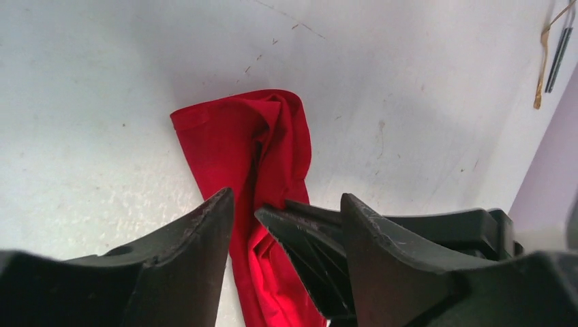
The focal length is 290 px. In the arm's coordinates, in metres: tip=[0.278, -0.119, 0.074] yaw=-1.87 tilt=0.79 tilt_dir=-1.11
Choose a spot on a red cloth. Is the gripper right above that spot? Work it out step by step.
Red cloth: pixel (243, 131)
Where the gripper would land: (236, 166)
Error right in the picture ≈ 0.006 m
Error up in the picture ≈ 0.024 m
Picture right, in the arm's axes = (cos(yaw), sin(yaw)) = (cos(-1.87), sin(-1.87)) = (-0.295, -0.956)
Picture up, in the arm's axes = (-sin(yaw), cos(yaw)) = (0.956, -0.295)
Move = error right · picture right + error up · picture up = 0.006 · (-0.295, -0.956) + 0.024 · (0.956, -0.295) = (0.021, -0.013) m
Goal = tip + move = (0.278, -0.119) + (0.021, -0.013) = (0.299, -0.132) m
Distance to move = √(0.021² + (-0.013)²) = 0.025 m
Lined up (within 0.02 m)? 0.025 ≥ 0.02, so no
